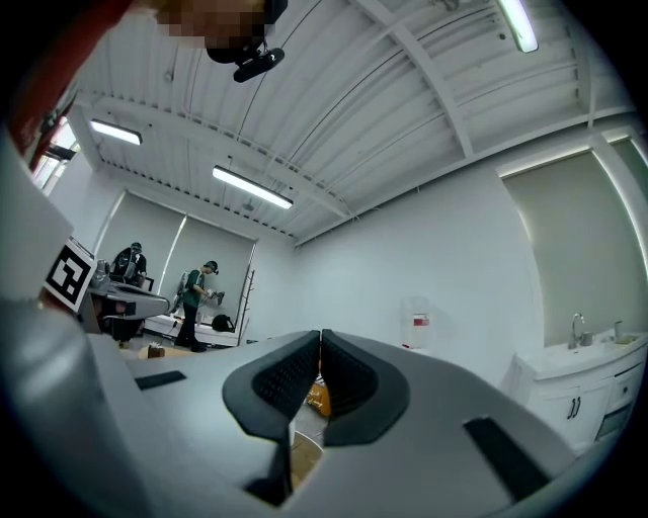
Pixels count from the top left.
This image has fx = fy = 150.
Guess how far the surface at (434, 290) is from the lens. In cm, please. ~130.7 cm
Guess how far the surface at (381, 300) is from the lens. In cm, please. ~177.2 cm
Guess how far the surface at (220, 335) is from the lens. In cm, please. ~261.5 cm
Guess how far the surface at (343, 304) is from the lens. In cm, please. ~223.8 cm
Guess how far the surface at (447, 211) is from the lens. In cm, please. ~139.9 cm
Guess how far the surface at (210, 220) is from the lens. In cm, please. ~300.2 cm
